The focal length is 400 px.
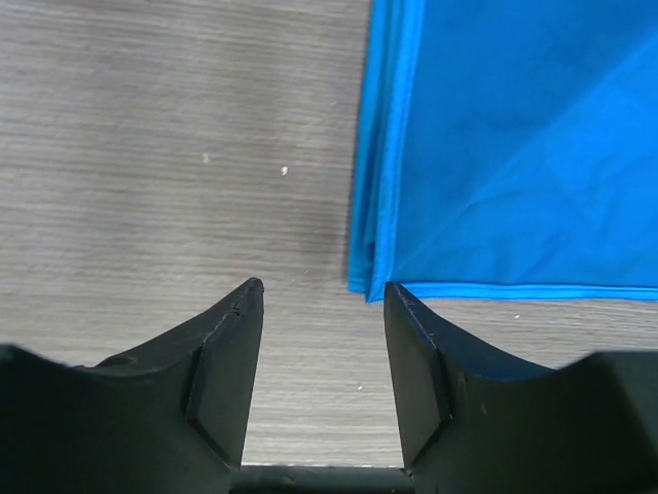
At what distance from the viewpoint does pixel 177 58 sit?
16.2cm

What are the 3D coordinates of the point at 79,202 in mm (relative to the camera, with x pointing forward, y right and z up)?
(177, -111, 20)

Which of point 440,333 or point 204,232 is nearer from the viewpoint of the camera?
point 440,333

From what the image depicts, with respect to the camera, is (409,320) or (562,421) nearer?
(562,421)

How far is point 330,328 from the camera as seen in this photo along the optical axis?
208 millimetres

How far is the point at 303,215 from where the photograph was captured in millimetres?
188

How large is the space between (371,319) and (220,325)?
4.72 inches

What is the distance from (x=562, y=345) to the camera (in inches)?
8.83

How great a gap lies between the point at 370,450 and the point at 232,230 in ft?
0.507

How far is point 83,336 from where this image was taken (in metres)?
0.198

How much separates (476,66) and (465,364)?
141 millimetres

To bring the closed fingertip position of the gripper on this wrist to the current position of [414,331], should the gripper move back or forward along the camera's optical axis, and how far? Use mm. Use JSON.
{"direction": "back", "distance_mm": 49}

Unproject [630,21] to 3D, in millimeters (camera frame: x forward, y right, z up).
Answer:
(167, 126, 94)

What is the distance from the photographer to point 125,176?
0.175 meters

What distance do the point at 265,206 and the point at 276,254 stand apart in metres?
0.024

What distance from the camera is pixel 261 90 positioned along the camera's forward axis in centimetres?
16.8

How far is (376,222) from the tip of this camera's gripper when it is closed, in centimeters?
5.2

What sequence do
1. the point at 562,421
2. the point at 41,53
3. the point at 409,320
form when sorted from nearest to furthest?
the point at 562,421 < the point at 409,320 < the point at 41,53

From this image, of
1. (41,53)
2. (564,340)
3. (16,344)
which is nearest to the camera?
(41,53)

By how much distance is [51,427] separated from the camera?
4.3 cm

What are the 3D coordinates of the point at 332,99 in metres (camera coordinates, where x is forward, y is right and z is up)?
(0.172, 0.001, 0.063)

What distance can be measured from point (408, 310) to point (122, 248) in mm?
139

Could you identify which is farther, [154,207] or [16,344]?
[16,344]

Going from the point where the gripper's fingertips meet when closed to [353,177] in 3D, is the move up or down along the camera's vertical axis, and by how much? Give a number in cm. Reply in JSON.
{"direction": "up", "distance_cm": 4.9}

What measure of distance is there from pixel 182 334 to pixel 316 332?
4.72 inches

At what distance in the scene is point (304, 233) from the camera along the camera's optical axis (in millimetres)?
190

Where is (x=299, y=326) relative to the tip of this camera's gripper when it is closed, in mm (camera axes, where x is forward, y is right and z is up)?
(57, -13, -23)
